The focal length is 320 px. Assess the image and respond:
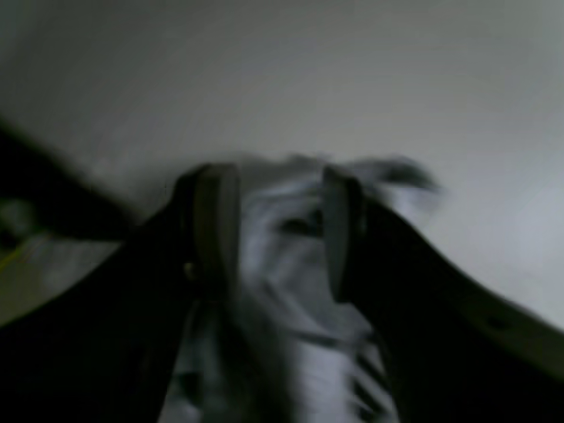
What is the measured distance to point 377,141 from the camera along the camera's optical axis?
0.24m

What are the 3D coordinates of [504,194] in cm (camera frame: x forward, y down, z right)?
(21.6, -1.2, 15.0)

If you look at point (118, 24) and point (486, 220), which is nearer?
point (486, 220)

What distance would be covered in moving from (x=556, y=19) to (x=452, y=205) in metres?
0.18

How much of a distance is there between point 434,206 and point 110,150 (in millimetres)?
253

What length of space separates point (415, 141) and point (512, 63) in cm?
10.0

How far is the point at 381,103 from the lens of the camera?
24.7cm

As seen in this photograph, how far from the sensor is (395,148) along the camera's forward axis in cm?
23.5

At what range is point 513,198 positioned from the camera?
8.47 inches

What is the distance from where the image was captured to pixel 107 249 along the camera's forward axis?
0.24 meters

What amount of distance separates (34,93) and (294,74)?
9.24 inches

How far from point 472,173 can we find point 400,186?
4.9 cm

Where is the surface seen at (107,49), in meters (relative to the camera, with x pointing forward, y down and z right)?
(0.292, -0.149, -0.159)

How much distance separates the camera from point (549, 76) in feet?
0.78

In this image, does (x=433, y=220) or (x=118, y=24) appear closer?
(x=433, y=220)

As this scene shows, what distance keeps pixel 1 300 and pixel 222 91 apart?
0.770ft

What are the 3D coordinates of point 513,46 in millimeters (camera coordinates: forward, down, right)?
(248, -128, 179)

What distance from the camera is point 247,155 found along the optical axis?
24.9 cm

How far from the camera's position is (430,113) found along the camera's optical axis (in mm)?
240

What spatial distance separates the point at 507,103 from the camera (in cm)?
23.6
